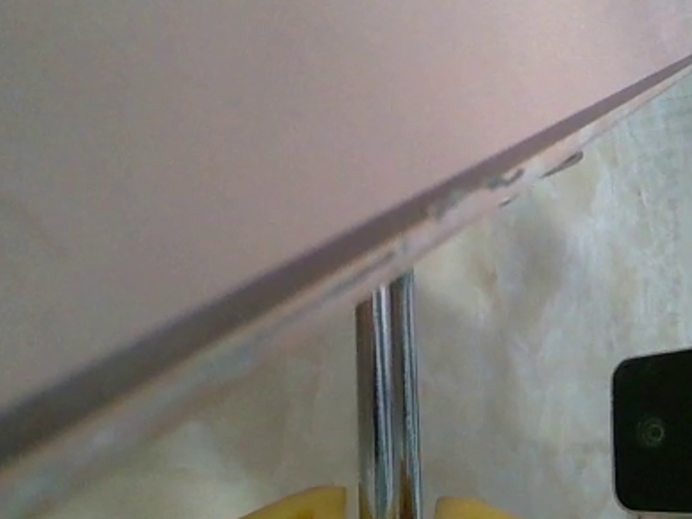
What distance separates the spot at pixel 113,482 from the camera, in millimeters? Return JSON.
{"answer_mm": 118}
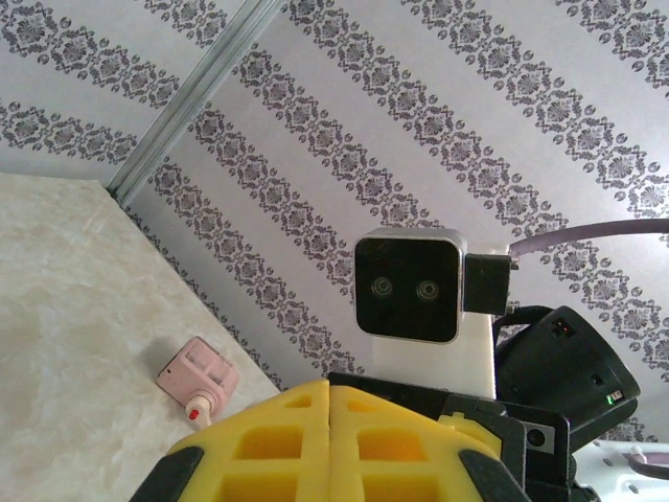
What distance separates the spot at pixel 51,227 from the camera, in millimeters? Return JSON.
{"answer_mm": 572}
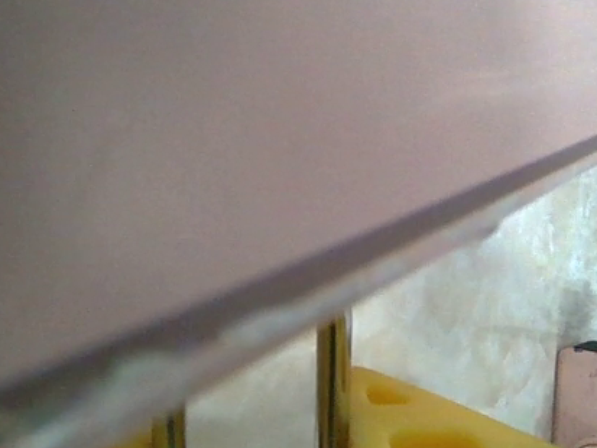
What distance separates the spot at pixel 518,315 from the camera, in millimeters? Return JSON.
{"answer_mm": 299}
